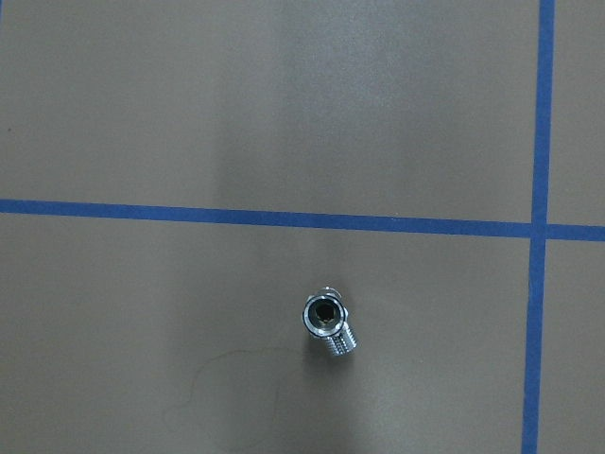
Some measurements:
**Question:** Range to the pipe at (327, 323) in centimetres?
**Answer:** 25.3 cm

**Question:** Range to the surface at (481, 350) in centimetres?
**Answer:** 29.3 cm

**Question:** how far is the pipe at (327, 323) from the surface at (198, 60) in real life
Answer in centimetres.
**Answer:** 20.7 cm

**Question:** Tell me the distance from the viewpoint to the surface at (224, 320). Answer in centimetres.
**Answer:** 30.9 cm

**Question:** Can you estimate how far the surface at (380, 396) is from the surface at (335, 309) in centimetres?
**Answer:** 9.0 cm

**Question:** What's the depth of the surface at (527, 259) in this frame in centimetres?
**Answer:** 29.2 cm

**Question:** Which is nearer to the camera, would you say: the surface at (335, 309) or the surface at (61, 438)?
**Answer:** The surface at (335, 309)

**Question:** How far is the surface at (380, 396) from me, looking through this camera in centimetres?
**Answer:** 29.8 cm

